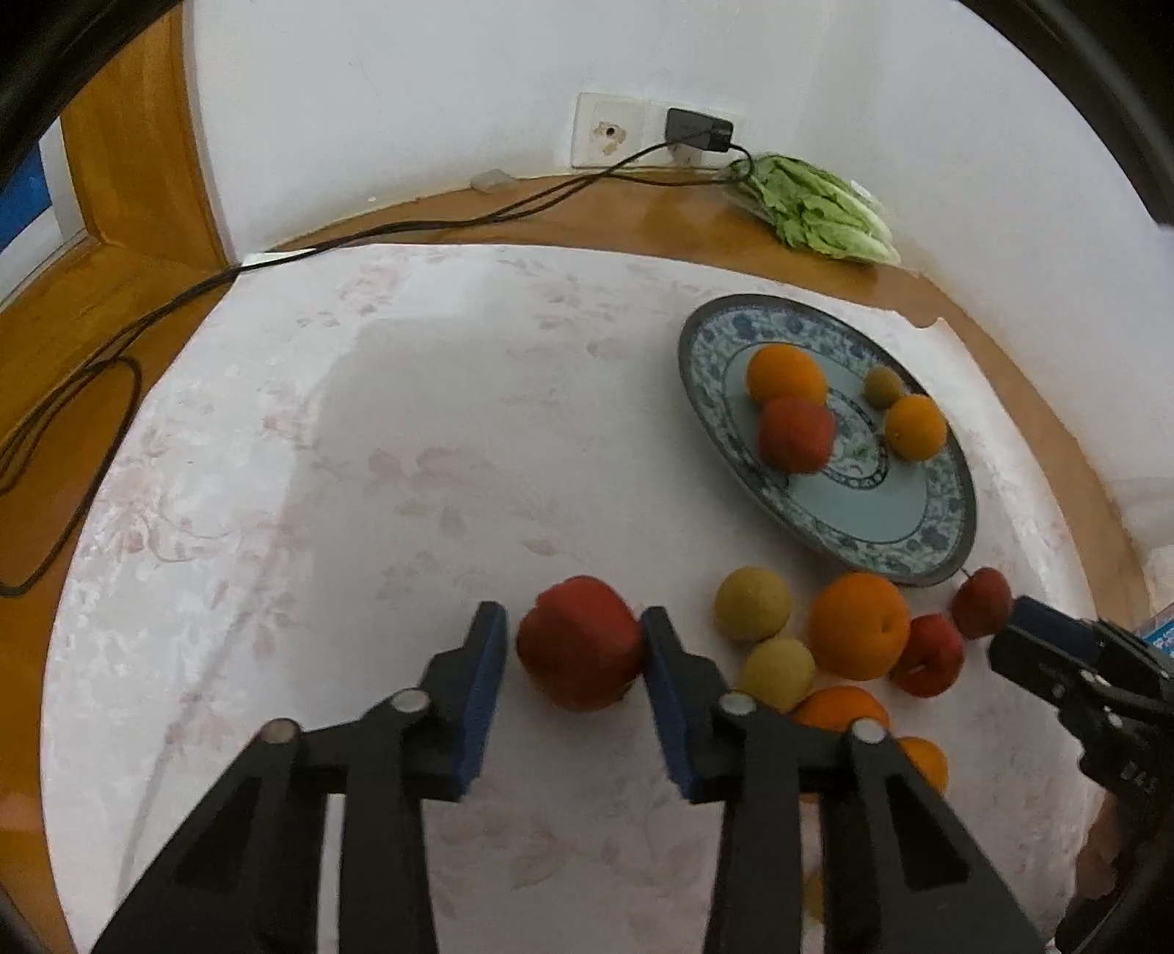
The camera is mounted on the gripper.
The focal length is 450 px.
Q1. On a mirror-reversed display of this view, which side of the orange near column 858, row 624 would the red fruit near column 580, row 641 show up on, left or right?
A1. right

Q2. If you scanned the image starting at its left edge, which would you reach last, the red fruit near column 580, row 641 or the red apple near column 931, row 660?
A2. the red apple

